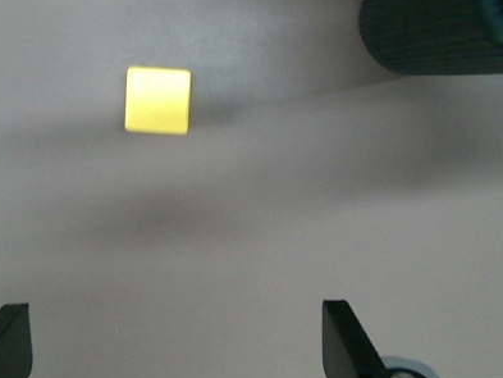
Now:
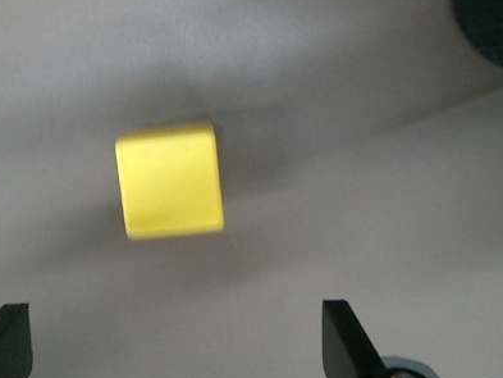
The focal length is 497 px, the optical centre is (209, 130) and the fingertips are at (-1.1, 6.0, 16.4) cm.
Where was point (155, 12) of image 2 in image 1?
out of view
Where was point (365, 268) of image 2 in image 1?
[280, 188]
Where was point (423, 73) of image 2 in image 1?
[333, 63]
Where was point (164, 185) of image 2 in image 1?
[154, 102]
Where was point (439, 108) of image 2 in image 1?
[341, 88]
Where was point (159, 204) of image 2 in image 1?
[149, 113]
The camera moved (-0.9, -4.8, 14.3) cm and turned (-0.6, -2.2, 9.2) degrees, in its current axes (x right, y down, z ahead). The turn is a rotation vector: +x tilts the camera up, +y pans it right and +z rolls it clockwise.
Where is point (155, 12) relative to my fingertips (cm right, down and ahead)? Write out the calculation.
Match in image 1: out of view, so can't triangulate
Estimated depth ≈ 28.3 cm
Right of the camera = (x - centre x) · depth / focal length = (155 - 209) · 28.3 / 497 = -3.1 cm
Down from the camera = (y - centre y) · depth / focal length = (12 - 130) · 28.3 / 497 = -6.7 cm
Offset = (right, down, depth) - fingertips = (-3.1, -6.7, 28.3) - (-1.1, 6.0, 16.4) = (-2.0, -12.7, 11.9) cm
Between the fingers? no
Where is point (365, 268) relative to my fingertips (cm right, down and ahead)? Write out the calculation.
Match in image 1: (280, 188)
Lens distortion: small
Without the rotation = (280, 188) rotated by (0.6, 2.2, -9.2) degrees = (307, 169)
Shift in y = 169 - 268 = -99 px
Pixels from centre = 169 - 130 = 39 px
Depth = (focal length · move down - pixels from centre · move ahead) / shift = (497 · (-4.8) - 39 · 14.3) / (-99) = (-2385.6 - 557.7) / (-99) = -2943.3 / (-99) = 29.7 cm
Right of the camera = (x - centre x) · depth / focal length = (365 - 209) · 29.7 / 497 = 9.3 cm
Down from the camera = (y - centre y) · depth / focal length = (268 - 130) · 29.7 / 497 = 8.2 cm
Offset = (right, down, depth) - fingertips = (9.3, 8.2, 29.7) - (-1.1, 6.0, 16.4) = (10.4, 2.2, 13.3) cm
Between the fingers? no
